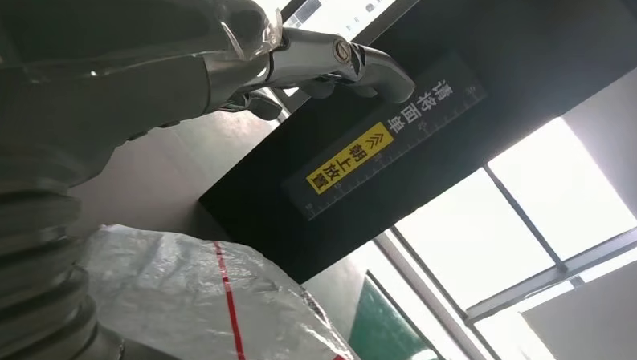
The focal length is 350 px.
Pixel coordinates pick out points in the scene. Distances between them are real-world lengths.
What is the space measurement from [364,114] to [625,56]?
0.140 meters

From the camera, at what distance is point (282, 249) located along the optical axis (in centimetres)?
27.3

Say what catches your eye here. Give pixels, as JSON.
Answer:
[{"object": "package", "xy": [190, 297]}]

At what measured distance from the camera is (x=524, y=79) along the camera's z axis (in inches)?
7.55

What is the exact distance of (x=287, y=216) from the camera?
264 mm

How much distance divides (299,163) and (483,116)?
123 mm

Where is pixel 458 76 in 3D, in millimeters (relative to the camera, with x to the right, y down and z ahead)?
(82, -61, 202)

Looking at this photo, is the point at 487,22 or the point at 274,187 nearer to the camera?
the point at 487,22

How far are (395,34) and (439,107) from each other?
0.051 meters

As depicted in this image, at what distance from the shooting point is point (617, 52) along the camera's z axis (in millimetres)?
176

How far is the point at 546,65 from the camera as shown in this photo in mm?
187

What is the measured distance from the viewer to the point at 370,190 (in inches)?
9.37

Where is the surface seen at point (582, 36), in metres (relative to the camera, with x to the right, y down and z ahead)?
(0.140, -0.076, 0.179)

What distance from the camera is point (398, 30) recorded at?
0.205 metres

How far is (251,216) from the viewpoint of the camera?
0.900 feet

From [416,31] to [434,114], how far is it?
0.050 m

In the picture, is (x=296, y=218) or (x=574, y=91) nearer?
(x=574, y=91)
